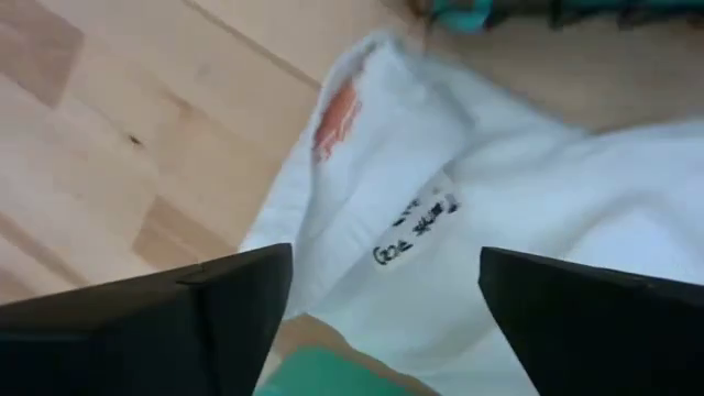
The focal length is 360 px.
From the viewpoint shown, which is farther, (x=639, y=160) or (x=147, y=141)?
(x=147, y=141)

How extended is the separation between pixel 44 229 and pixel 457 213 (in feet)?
0.786

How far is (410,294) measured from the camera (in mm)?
163

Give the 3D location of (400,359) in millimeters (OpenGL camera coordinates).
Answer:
(23, -77, -172)

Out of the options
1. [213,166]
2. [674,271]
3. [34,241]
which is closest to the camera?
[674,271]

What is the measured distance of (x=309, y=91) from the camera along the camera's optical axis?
17.0 centimetres

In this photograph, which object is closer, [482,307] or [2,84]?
[482,307]

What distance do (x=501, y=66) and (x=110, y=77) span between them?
197 mm

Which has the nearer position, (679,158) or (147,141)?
(679,158)

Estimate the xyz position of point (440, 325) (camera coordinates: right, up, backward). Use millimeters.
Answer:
(41, -59, -167)

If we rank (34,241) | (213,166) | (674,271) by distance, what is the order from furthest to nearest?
1. (34,241)
2. (213,166)
3. (674,271)

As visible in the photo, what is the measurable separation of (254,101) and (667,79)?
0.180 m

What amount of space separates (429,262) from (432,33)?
0.332ft

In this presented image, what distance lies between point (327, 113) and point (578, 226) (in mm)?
118

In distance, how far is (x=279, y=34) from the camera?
16.9cm

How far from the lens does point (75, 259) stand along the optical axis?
212 millimetres

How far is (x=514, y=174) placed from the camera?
0.503 feet

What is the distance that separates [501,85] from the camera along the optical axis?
0.507 ft

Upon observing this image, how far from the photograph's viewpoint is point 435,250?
0.514ft

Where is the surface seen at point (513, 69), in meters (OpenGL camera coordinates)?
(0.069, 0.056, -0.153)

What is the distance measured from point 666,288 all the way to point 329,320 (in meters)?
0.136

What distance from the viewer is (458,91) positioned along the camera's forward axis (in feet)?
0.514

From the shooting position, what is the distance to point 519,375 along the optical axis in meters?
0.163
